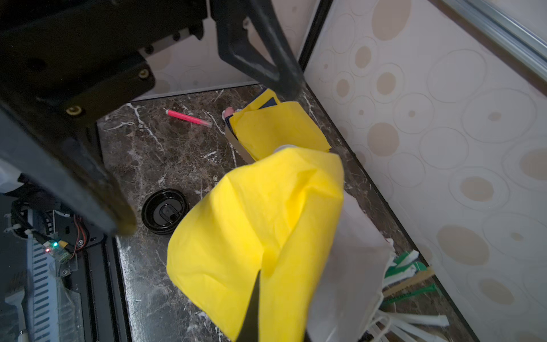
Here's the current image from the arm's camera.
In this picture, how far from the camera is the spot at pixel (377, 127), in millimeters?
626 millimeters or so.
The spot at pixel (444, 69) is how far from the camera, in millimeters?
Maybe 446 millimeters.
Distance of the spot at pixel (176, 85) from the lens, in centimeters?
Maybe 64.7 centimeters.
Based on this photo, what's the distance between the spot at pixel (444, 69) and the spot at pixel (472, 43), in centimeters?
Roughly 5.9 centimeters in a straight line.
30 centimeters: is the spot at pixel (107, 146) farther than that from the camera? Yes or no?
Yes.
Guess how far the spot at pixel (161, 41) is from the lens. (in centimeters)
I'd estimate 11.7 centimeters.
